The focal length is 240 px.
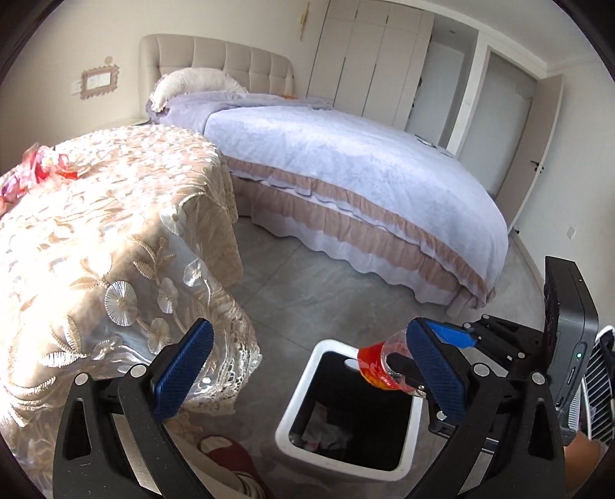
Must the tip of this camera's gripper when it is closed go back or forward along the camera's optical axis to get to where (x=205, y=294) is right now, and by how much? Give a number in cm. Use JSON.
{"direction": "forward", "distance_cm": 5.5}

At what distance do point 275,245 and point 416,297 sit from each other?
62.8 centimetres

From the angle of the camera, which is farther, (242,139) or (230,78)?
(230,78)

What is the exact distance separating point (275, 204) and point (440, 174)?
2.176 feet

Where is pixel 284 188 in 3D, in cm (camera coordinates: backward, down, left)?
(-90.3, -27.0, 9.5)

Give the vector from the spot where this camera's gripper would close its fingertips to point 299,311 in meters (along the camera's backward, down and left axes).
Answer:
(-0.636, 0.145, 0.030)

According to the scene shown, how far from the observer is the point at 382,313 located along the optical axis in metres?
0.823

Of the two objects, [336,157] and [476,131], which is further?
[476,131]

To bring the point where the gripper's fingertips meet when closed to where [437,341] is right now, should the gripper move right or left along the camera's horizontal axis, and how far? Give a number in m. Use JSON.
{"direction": "right", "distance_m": 0.054}

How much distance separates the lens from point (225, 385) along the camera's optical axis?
235mm

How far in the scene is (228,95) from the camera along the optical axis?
1.230 m

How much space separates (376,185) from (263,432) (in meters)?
0.795

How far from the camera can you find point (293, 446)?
9.24 inches

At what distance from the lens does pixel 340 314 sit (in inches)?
31.16

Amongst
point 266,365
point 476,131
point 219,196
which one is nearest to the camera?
point 219,196

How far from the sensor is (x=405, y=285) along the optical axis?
0.892 metres

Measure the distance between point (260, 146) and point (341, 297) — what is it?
661mm

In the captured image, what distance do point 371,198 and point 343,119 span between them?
86.9 cm

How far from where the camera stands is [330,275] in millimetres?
926

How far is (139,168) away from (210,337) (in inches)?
8.58

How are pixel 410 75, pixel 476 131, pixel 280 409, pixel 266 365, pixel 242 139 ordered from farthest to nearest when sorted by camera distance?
pixel 476 131 > pixel 410 75 > pixel 242 139 > pixel 266 365 > pixel 280 409

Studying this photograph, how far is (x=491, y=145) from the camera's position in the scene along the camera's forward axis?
8.610 feet

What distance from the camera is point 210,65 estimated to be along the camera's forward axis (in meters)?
1.259

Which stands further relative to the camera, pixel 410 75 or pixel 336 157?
pixel 410 75

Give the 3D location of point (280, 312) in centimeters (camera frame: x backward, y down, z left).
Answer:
(-74.9, 17.9, 9.3)

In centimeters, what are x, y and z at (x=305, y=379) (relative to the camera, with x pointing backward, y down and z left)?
(-31.7, 18.0, 0.5)

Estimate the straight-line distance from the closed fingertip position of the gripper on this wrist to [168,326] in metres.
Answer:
0.096
